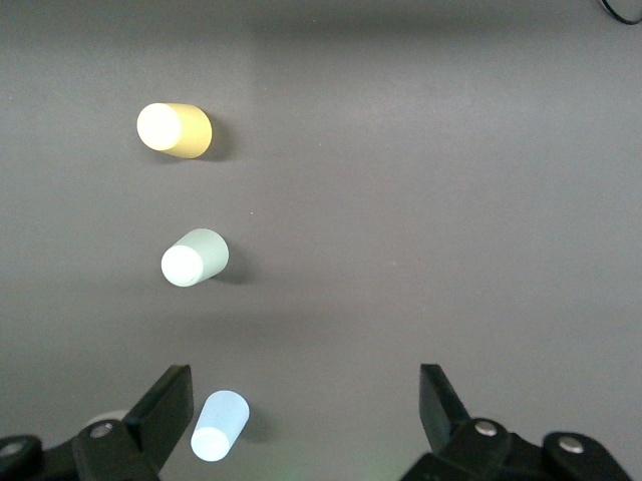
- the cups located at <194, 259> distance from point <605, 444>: 70.4cm.
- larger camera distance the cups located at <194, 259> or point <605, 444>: Point <605, 444>.
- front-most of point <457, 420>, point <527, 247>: Point <457, 420>.
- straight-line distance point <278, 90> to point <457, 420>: 51.0cm.
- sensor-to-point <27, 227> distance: 59.6cm.
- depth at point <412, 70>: 52.4cm.
